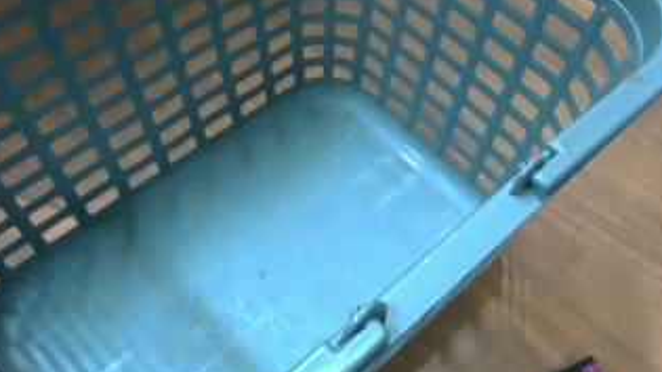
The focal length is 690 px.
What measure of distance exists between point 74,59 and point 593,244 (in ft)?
1.404

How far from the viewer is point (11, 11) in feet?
1.290

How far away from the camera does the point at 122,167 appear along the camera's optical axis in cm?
52.5

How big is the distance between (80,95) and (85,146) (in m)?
0.043

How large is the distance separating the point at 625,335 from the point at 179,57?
1.330 ft

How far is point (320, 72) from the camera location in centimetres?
60.7

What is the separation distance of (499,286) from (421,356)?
9.1 cm

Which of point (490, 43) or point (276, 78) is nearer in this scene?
point (490, 43)

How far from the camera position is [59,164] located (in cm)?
48.1

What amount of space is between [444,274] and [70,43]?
0.956 ft

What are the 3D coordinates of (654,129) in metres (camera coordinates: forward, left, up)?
(0.650, -0.319, 0.056)

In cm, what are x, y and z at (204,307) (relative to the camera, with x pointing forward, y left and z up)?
(50.9, 9.2, -9.1)

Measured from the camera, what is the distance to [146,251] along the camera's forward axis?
1.749ft

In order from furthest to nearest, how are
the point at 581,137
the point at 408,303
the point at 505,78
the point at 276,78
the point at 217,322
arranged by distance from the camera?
the point at 276,78
the point at 217,322
the point at 505,78
the point at 581,137
the point at 408,303

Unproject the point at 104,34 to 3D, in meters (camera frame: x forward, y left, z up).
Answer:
(0.443, 0.139, 0.093)

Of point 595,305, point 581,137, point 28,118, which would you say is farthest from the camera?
point 595,305

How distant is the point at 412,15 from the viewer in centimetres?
51.5

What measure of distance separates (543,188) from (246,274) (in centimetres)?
30.2

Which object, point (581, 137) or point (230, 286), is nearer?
point (581, 137)

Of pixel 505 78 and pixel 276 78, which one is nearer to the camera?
pixel 505 78

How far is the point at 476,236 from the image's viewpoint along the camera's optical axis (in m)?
0.266

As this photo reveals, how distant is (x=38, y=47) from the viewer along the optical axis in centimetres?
41.7

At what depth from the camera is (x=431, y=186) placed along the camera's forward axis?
572mm
